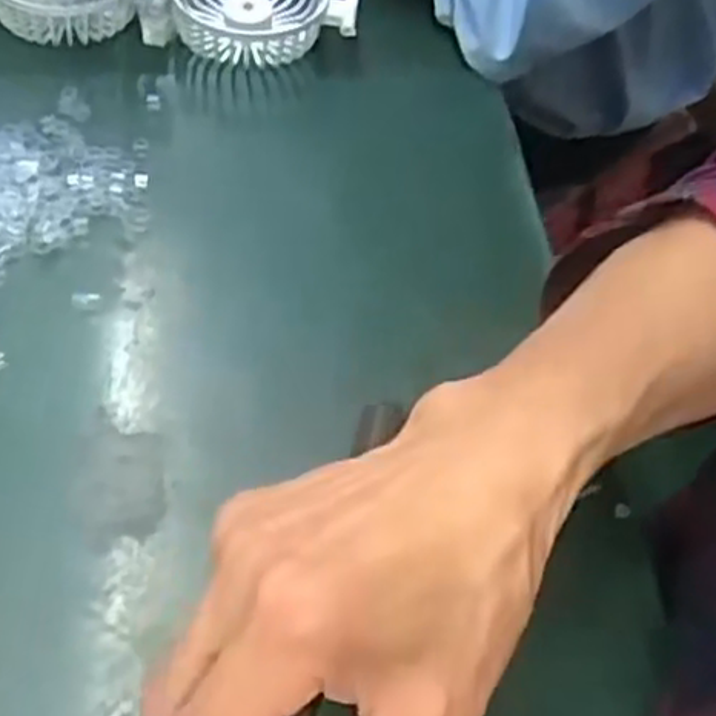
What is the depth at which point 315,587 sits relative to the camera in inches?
9.19

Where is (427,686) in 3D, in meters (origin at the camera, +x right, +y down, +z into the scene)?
(0.016, 0.079, 0.248)

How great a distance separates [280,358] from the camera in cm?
44.4

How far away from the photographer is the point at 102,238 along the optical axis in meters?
0.456

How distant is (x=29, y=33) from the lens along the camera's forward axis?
20.33 inches

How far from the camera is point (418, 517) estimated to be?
0.257m

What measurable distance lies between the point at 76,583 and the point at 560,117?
0.511 m

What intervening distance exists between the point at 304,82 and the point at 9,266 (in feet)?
0.665

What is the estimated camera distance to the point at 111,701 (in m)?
0.345

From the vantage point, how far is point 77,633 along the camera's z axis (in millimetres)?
357

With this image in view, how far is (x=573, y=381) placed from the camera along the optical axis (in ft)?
0.997

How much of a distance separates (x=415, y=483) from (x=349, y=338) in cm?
19.7

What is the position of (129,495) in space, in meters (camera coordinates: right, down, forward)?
(-0.092, 0.055, 0.389)

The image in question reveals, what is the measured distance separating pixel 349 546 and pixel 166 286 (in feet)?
0.773

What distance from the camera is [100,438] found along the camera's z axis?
40.0 cm

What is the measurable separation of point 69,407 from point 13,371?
31mm

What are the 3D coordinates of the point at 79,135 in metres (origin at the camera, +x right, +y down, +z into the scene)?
(-0.144, -0.114, 0.485)

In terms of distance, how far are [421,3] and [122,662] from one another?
0.422 m
